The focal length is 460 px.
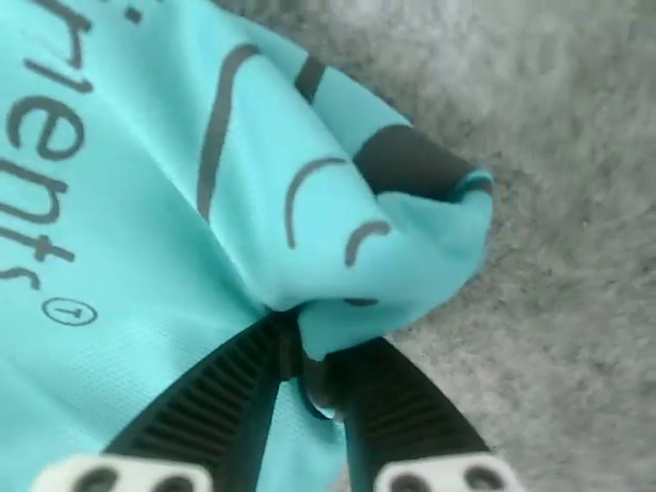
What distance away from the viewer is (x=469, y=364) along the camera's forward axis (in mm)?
131

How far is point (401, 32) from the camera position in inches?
3.98

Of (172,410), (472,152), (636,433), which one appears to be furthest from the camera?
(636,433)

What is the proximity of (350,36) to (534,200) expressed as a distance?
0.06 metres

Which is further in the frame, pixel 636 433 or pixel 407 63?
pixel 636 433

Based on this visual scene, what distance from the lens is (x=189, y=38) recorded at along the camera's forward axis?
0.306 feet

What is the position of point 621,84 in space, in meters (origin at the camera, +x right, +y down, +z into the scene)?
(0.064, -0.036, 0.104)

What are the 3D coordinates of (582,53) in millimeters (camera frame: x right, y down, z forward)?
(54, -42, 102)

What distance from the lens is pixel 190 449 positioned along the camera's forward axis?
0.08 metres

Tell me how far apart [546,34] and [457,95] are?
0.02 meters

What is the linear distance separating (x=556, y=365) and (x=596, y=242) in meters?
0.04

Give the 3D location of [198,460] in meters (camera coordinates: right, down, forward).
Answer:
(-0.024, 0.037, 0.079)

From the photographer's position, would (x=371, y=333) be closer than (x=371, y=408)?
No

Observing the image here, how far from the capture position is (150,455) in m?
0.08

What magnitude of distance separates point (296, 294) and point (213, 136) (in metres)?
0.04

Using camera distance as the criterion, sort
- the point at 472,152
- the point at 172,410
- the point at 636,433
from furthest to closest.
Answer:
1. the point at 636,433
2. the point at 472,152
3. the point at 172,410

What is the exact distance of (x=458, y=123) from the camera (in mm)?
107

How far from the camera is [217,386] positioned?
0.10 meters

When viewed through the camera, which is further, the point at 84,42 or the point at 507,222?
the point at 507,222

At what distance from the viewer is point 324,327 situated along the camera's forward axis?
11.5cm

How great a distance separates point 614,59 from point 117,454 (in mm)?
127

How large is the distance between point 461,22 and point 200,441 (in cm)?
10.0

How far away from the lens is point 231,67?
0.305 feet
